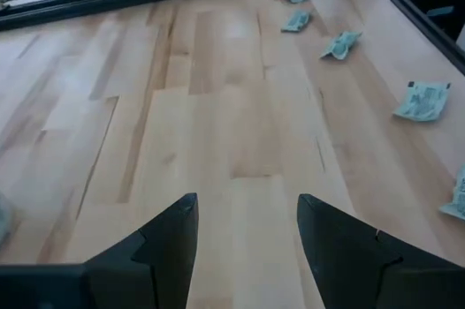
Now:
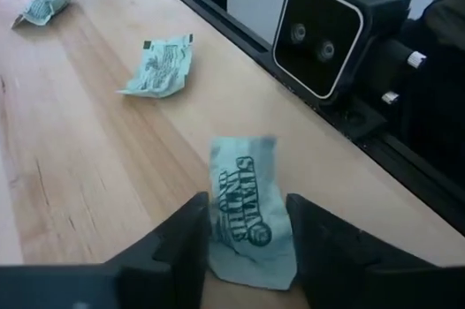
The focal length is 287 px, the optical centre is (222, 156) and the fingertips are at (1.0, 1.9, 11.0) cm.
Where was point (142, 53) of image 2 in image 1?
[407, 89]
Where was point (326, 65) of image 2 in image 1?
out of view
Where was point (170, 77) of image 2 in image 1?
[427, 109]
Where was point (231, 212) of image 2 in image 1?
out of view
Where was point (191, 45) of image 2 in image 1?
[447, 91]
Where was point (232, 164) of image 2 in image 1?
out of view
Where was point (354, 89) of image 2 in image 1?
out of view
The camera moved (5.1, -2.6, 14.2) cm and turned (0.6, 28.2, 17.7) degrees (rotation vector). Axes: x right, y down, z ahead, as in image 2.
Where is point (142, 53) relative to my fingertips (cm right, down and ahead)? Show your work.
Same point in image 1: (407, 89)
Lens distortion: small
Corrected for the turn = (407, 89) rotated by (-0.6, -28.2, -17.7) degrees = (224, 76)
Disparity in x = 224 - 142 = 82 px
Pixels from centre = 224 - 222 = 2 px
Depth = (focal length × move right - pixels from centre × move ahead) / disparity = (287 × 5.1 - 2 × 14.2) / 82 = (1463.7 - 28.4) / 82 = 1435.3 / 82 = 17.5 cm
Right of the camera = (x - centre x) × depth / focal length = (142 - 222) × 17.5 / 287 = -4.9 cm
Down from the camera = (y - centre y) × depth / focal length = (53 - 156) × 17.5 / 287 = -6.3 cm
Offset = (right, down, depth) - fingertips = (-4.9, -6.3, 17.5) - (1.0, 1.9, 11.0) = (-5.9, -8.2, 6.5) cm
Between the fingers? no
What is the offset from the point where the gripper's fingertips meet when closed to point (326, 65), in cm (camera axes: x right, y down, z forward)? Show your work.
Same point in image 1: out of view, so can't triangulate
Depth by eye ≈ 12.7 cm
Right of the camera = (x - centre x) × depth / focal length = (326 - 222) × 12.7 / 287 = 4.6 cm
Down from the camera = (y - centre y) × depth / focal length = (65 - 156) × 12.7 / 287 = -4.0 cm
Offset = (right, down, depth) - fingertips = (4.6, -4.0, 12.7) - (1.0, 1.9, 11.0) = (3.6, -5.9, 1.7) cm
Between the fingers? no
